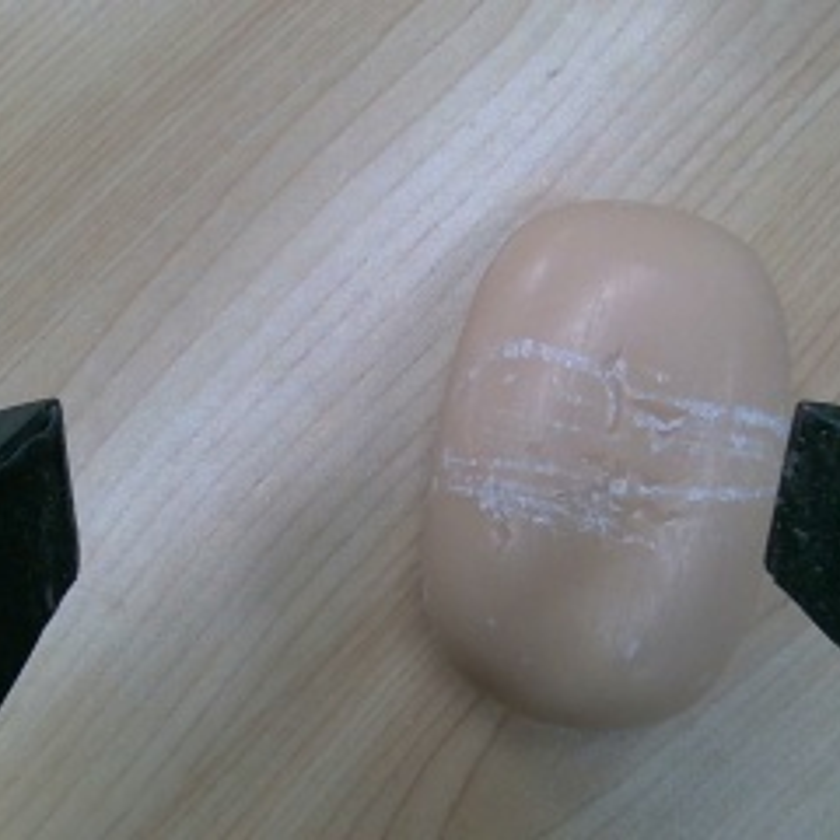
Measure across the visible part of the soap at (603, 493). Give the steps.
True size ≈ 9.0 cm
Endpoints: (572, 722), (643, 205)
Apparent size = sqrt((643 - 572)^2 + (722 - 205)^2) = 522 px
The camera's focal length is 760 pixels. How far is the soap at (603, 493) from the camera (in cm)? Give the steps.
Depth = focal length * true size / apparent size = 760 * 9.0 / 522 = 13.1 cm
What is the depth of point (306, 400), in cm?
15.6
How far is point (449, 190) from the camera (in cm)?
15.7
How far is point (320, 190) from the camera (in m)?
0.16
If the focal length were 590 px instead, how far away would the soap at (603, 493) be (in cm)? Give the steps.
Depth = focal length * true size / apparent size = 590 * 9.0 / 522 = 10.2 cm
